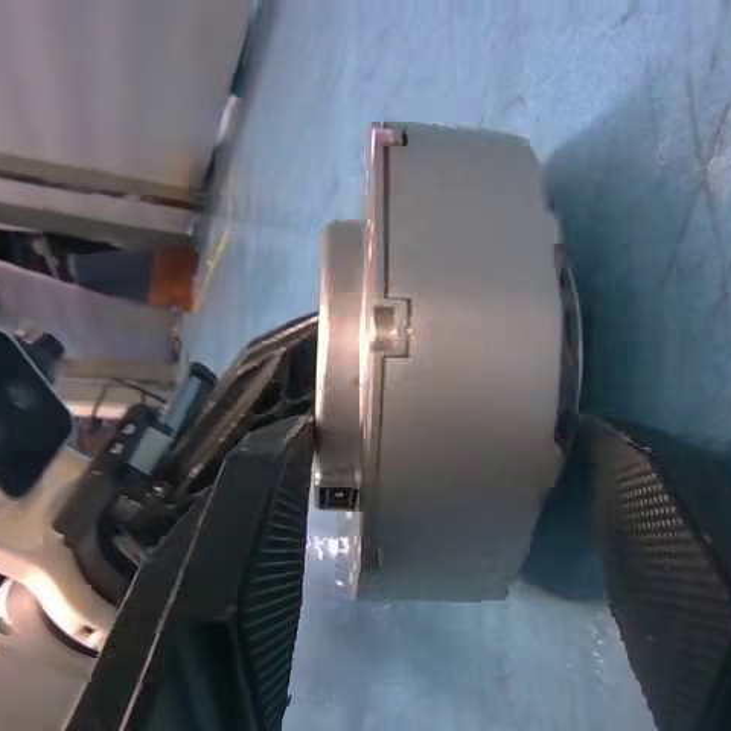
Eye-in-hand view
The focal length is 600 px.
What's the end-to-end length of the housing @ 453,357?

8.4 cm

would the housing @ 453,357 be more than 2 cm across
Return a boolean.

true

